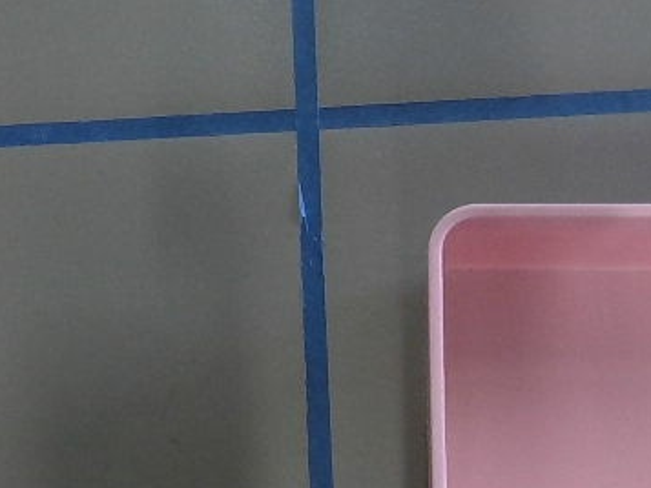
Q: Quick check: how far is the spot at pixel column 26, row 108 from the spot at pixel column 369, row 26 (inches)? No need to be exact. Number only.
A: 6
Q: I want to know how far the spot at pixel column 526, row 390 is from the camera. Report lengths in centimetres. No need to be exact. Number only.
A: 36
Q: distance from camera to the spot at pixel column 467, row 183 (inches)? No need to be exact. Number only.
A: 15
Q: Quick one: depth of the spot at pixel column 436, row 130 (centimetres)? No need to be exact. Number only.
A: 37
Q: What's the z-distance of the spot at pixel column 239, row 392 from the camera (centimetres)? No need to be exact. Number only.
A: 36
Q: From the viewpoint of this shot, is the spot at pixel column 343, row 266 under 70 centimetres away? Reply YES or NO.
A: YES
